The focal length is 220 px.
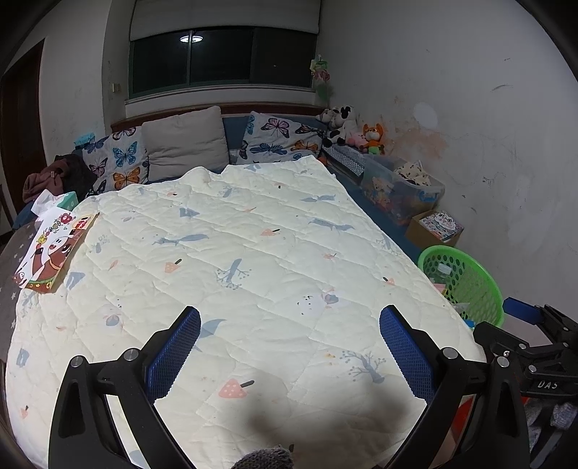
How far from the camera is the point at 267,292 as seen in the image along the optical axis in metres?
0.291

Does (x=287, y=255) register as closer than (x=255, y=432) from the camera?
No

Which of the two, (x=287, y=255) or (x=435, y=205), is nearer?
(x=287, y=255)

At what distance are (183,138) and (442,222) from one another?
1644 millimetres

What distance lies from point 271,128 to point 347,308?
1495 millimetres

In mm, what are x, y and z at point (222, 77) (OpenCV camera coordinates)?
(-690, -1767, 1761)

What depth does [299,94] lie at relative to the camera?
78.84 inches

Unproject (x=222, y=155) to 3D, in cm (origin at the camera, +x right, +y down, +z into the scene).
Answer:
(-46.4, -63.3, 143.1)

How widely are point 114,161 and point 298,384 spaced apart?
1712mm

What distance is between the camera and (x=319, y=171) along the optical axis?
616 millimetres

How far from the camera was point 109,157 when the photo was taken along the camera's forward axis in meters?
1.102

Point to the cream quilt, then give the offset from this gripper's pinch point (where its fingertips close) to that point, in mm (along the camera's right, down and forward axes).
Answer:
(235, 253), offset (-83, -23, 214)

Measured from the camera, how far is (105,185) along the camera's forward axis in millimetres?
1112

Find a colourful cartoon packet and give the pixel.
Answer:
(51, 249)

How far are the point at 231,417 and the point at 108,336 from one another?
0.189 m

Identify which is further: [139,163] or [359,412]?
[139,163]

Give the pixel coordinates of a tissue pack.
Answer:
(67, 200)

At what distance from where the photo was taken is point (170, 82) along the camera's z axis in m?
1.602

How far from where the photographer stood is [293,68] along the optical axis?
6.189 feet

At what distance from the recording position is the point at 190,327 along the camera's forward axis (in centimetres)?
9.4
